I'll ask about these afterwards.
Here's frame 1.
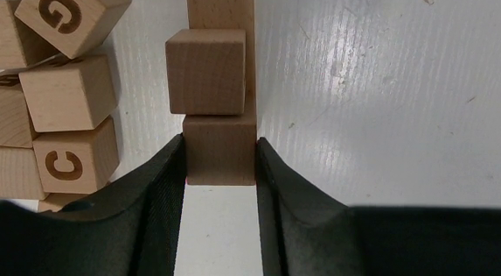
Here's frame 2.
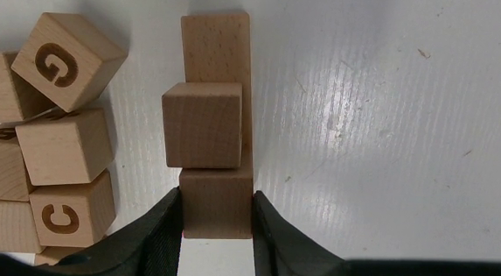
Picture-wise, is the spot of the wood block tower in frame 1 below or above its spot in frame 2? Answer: Above.
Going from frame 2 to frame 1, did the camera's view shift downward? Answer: Yes.
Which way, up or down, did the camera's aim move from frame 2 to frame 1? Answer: Down.
